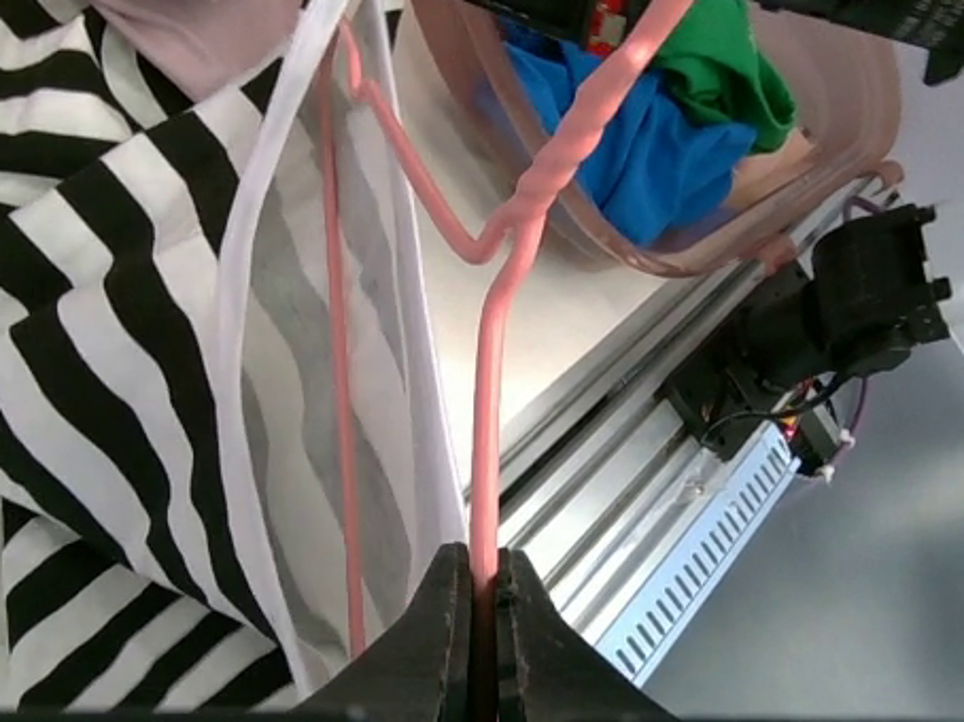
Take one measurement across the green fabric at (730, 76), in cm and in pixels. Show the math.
Actual size ≈ 6.0 cm
Opposite edges: (682, 107), (761, 57)
Apparent size = √((761 - 682)² + (107 - 57)²) = 93 px
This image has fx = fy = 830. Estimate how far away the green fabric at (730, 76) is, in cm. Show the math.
Depth = focal length · actual size / apparent size = 830 · 6.0 / 93 = 53.5 cm
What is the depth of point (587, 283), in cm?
54.0
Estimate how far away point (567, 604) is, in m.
0.472
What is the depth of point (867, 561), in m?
0.626
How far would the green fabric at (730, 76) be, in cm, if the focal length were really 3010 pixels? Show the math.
Depth = focal length · actual size / apparent size = 3010 · 6.0 / 93 = 194.2 cm
